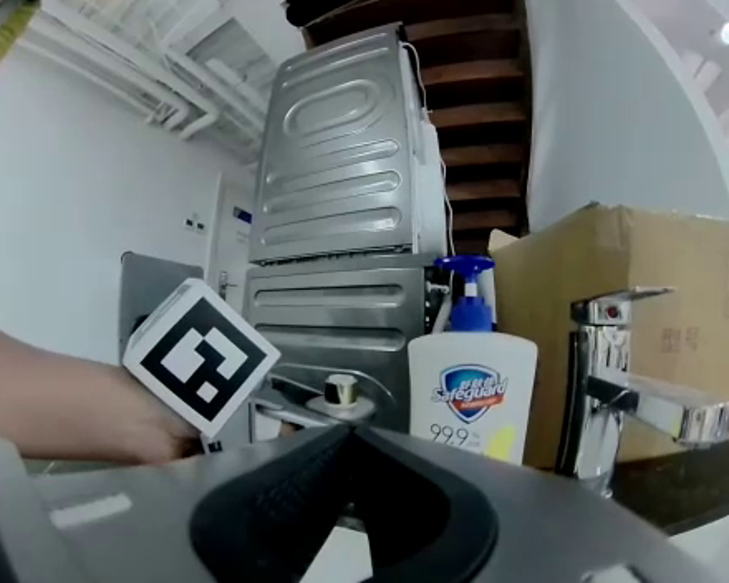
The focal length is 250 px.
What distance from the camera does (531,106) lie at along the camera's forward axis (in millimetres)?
1192

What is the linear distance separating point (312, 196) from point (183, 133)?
2.08 metres

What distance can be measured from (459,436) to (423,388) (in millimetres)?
42

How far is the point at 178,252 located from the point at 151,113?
116.8 cm

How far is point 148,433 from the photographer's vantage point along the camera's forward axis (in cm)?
11.3

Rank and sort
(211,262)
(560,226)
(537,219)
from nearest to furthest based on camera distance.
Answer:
1. (560,226)
2. (537,219)
3. (211,262)

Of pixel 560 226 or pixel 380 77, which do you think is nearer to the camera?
pixel 560 226

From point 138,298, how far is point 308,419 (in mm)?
1823

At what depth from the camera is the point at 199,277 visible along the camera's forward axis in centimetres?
177.2

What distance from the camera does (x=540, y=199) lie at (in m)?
1.61

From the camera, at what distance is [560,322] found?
0.890ft

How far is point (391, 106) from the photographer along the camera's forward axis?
0.59 m

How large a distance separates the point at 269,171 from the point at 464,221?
5.786ft

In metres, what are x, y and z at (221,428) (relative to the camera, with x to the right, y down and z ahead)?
(-0.078, 0.074, 0.113)

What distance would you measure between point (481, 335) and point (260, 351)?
14.3 cm

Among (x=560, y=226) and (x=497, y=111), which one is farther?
(x=497, y=111)

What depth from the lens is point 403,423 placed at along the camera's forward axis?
0.49m

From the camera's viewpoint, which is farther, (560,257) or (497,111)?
(497,111)

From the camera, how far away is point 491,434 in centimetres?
14.7

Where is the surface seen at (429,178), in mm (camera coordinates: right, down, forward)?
(160, -278, 580)

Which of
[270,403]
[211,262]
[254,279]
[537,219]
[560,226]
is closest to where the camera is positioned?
[270,403]

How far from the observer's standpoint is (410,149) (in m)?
0.56

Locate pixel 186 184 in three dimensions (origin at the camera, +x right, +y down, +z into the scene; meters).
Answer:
(-1.543, -0.962, 1.825)
